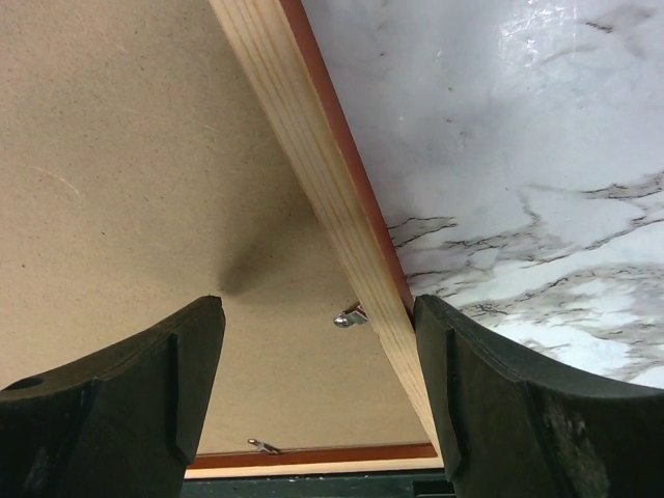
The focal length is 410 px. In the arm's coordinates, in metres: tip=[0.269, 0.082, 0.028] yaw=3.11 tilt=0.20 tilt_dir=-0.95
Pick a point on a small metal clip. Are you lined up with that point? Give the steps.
Small metal clip: at (354, 315)
Spot straight below the gripper: (321, 286)
Offset right in the picture ≈ 0.012 m
Offset up in the picture ≈ -0.016 m
Picture right, in the arm's axes = (cos(yaw), sin(yaw)) = (cos(3.11), sin(3.11)) = (-1.000, 0.032)
Picture up, in the arm's axes = (-sin(yaw), cos(yaw)) = (-0.032, -1.000)
Move = offset right * picture right + offset up * picture up = 0.012 * (-1.000, 0.032) + (-0.016) * (-0.032, -1.000) = (-0.011, 0.016) m
New position = tip + move = (0.269, 0.082) + (-0.011, 0.016) = (0.258, 0.098) m
Length of the move = sqrt((-0.011)^2 + 0.016^2) = 0.019 m
Lined up (within 0.02 m)? 0.019 < 0.02, so yes
